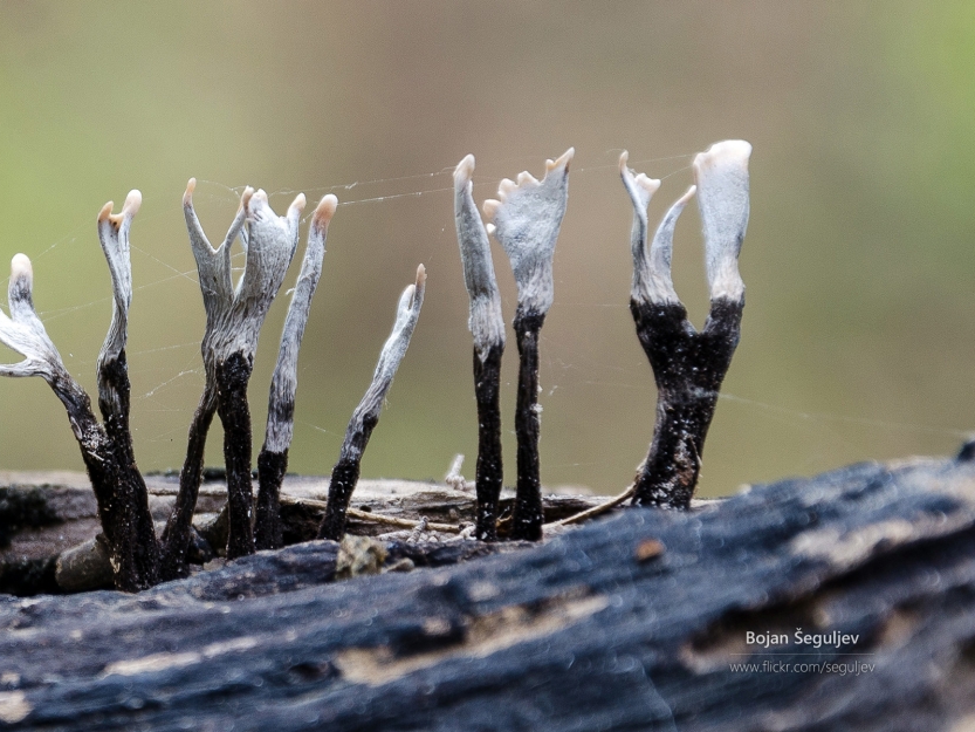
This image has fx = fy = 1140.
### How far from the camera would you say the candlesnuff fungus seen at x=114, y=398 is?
10.8 centimeters

